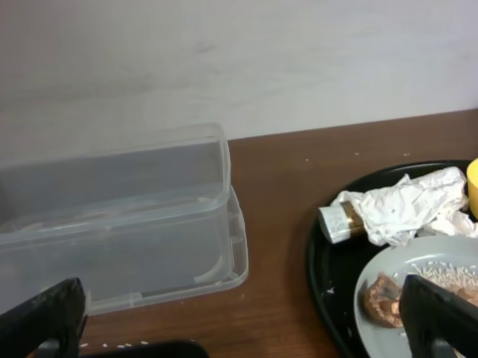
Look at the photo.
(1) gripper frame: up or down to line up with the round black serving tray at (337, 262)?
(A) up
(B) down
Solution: B
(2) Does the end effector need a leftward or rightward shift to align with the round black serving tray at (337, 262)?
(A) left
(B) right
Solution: B
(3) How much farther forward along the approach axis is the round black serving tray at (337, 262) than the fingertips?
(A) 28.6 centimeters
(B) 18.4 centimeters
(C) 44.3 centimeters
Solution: B
